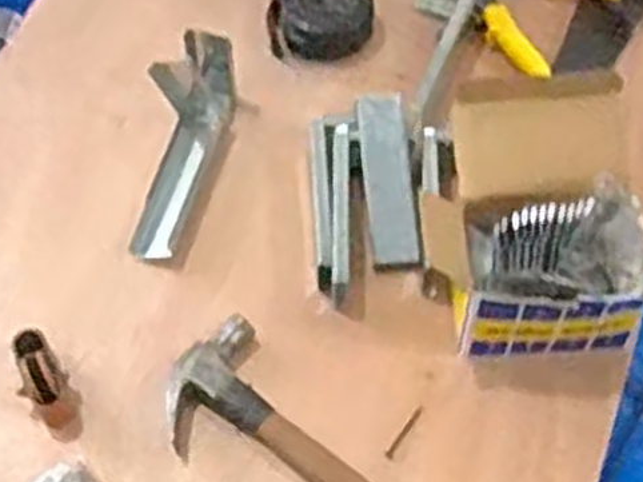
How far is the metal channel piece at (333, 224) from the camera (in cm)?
83.1
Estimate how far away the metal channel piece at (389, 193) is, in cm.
82.3
